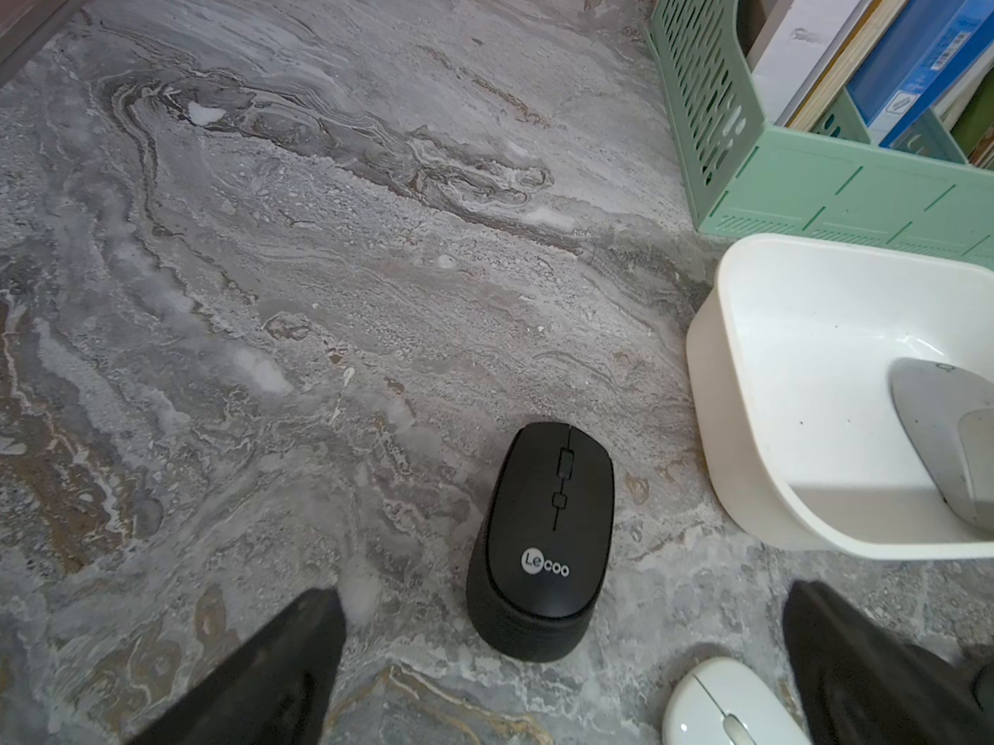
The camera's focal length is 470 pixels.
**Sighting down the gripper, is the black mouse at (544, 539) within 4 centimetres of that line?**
Nope

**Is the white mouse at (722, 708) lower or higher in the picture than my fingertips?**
Lower

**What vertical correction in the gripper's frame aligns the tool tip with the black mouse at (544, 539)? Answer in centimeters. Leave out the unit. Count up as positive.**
-7.3

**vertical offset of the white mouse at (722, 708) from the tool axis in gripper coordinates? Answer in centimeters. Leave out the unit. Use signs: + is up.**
-13.3

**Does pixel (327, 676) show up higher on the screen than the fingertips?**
Nope

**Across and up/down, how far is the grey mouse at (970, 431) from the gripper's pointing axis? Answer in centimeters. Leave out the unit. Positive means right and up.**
23.8, -8.4

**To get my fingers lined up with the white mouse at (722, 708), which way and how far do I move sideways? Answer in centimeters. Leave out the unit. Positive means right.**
6.7

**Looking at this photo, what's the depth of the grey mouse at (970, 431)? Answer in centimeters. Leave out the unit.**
27.5

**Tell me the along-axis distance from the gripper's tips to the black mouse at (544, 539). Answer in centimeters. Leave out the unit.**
7.8

